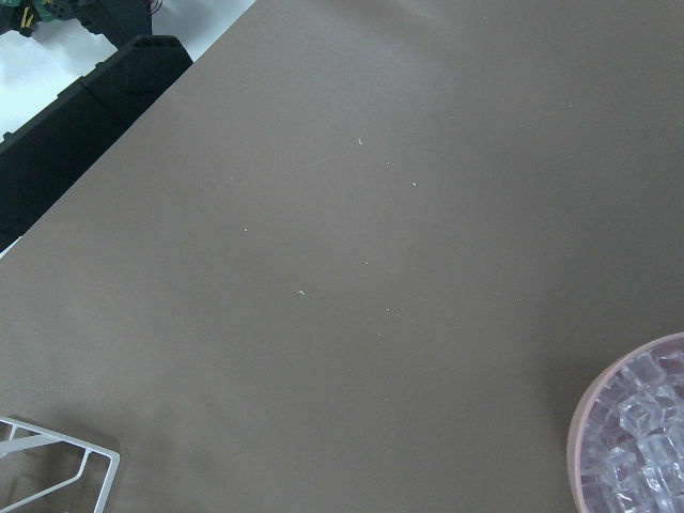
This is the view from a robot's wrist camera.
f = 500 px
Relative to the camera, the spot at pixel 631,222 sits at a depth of 469 mm.
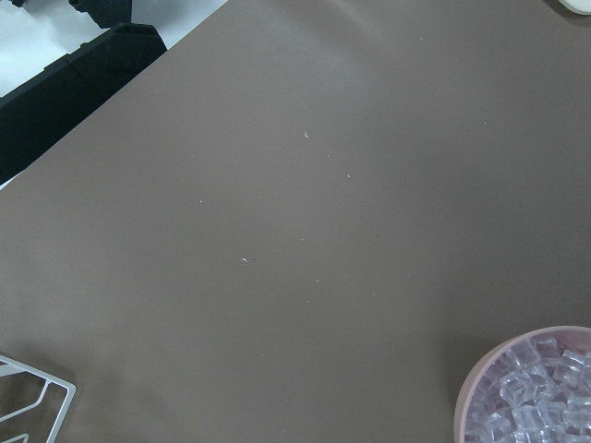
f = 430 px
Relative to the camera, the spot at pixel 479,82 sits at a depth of 523 mm.
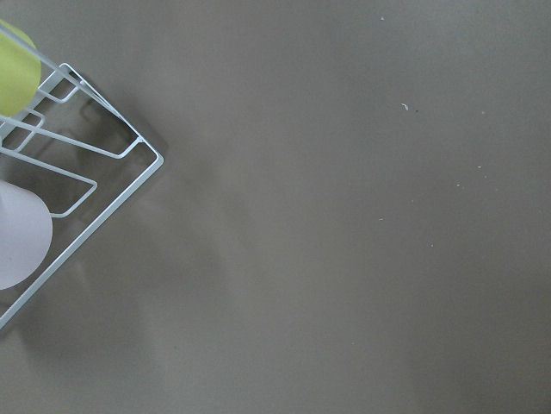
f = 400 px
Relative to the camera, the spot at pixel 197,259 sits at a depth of 362 mm.
